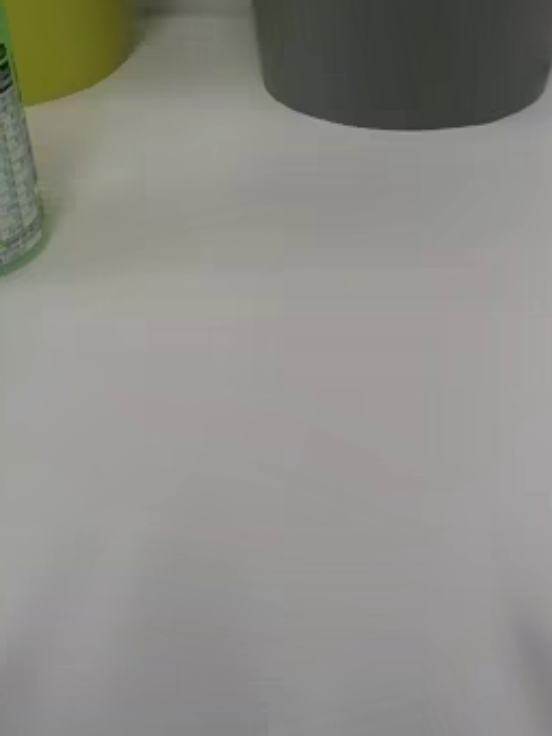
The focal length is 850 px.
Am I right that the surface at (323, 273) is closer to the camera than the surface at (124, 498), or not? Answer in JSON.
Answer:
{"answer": false}
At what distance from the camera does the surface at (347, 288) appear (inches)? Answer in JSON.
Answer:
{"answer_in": 12.1}
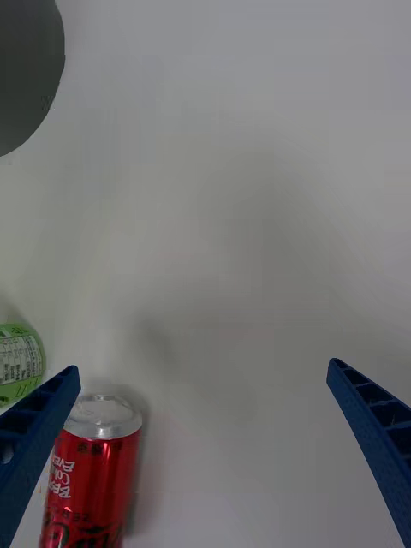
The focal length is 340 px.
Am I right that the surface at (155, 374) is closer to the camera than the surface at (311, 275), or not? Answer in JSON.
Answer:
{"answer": false}
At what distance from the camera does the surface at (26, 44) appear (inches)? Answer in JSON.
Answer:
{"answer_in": 9.6}
